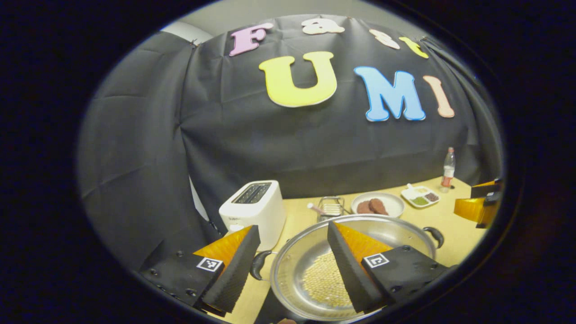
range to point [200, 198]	30.1 in.
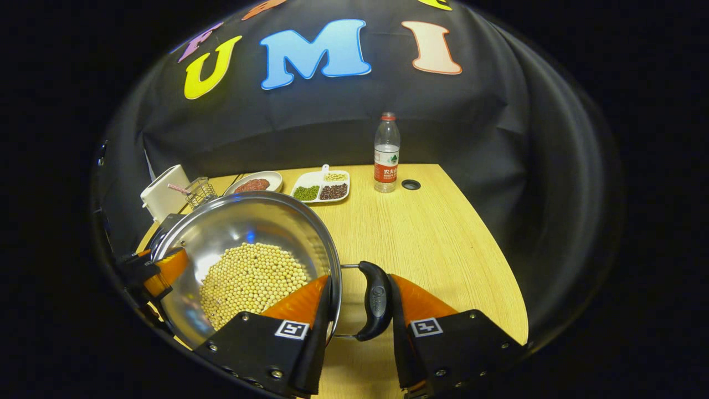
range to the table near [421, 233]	13.5 in.
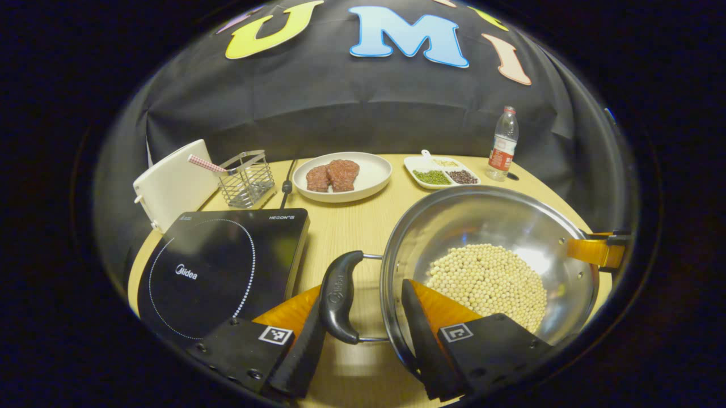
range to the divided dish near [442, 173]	15.6 in.
